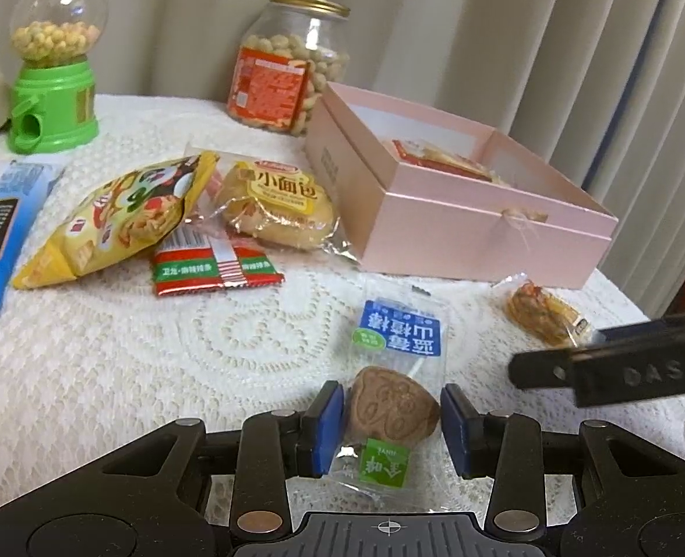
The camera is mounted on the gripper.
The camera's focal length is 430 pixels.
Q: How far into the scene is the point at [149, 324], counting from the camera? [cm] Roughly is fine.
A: About 18 cm
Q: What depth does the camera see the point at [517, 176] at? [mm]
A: About 405 mm
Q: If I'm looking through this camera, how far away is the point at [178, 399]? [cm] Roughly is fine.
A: About 15 cm
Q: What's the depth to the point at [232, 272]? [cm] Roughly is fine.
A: About 21 cm
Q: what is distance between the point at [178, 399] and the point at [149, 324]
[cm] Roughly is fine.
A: About 4 cm
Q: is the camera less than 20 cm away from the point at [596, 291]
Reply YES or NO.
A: NO
